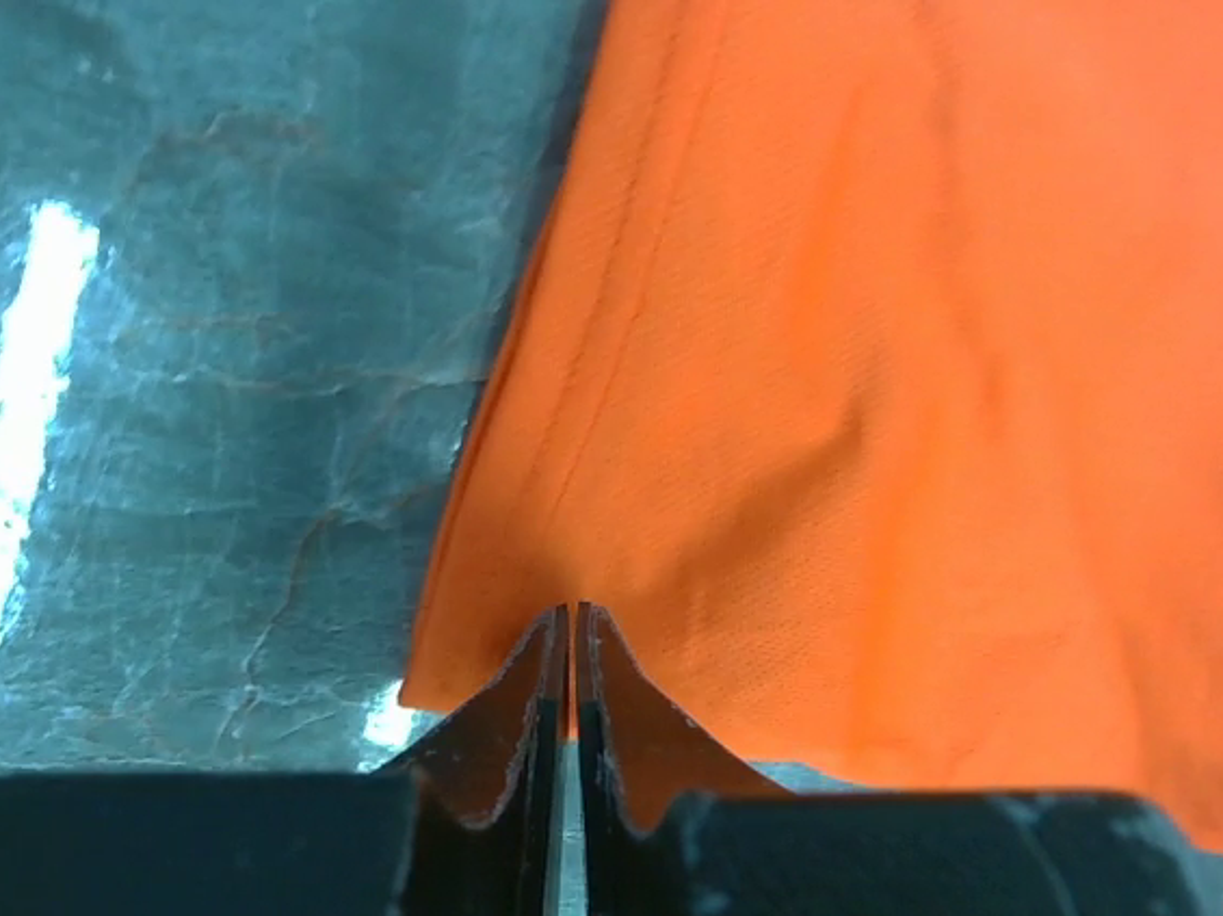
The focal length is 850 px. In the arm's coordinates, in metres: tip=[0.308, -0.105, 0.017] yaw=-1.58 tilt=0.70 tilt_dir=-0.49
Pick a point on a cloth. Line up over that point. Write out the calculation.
Cloth: pixel (873, 399)
Going straight down, the gripper lands at: (555, 614)
Offset right in the image: about 0.064 m
Offset up in the image: about 0.037 m
Image right, in the arm's axes = (cos(yaw), sin(yaw)) = (cos(-1.58), sin(-1.58)) = (-0.009, -1.000)
Image up, in the arm's axes = (-sin(yaw), cos(yaw)) = (1.000, -0.009)
Move = offset right * image right + offset up * image up = 0.064 * (-0.009, -1.000) + 0.037 * (1.000, -0.009) = (0.036, -0.064) m
New position = tip + move = (0.308, -0.105) + (0.036, -0.064) = (0.344, -0.169) m
Length of the move = sqrt(0.036^2 + (-0.064)^2) = 0.073 m
Lined up to begin with (within 0.02 m)? 0.073 >= 0.02, so no
